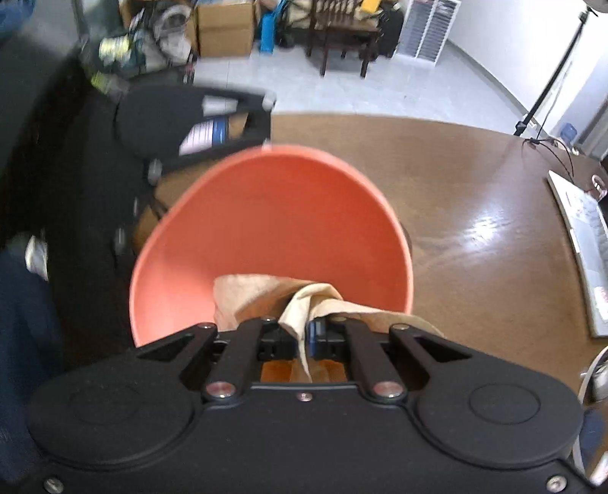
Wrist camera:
1. How much farther away does the surface at x=376, y=107 sit than the surface at x=497, y=188?
Options: 8.8 ft | 1.9 ft | 4.1 ft
4.1 ft
2. When you look at this photo, can you tell me which of the two, the surface at x=423, y=111 or the surface at x=239, y=398, is positioned farther away from the camera that took it?
Options: the surface at x=239, y=398 | the surface at x=423, y=111
the surface at x=423, y=111
3. What's the z-distance of the surface at x=383, y=402 from the camera?
Options: 0.3 ft | 0.6 ft | 0.2 ft
0.2 ft
4. Is the surface at x=510, y=77 in excess of 4 ft from the lens?
Options: No | Yes
Yes
5. How far from the camera would you say the surface at x=356, y=19 is?
Options: 16.9 ft | 9.1 ft | 4.9 ft
4.9 ft
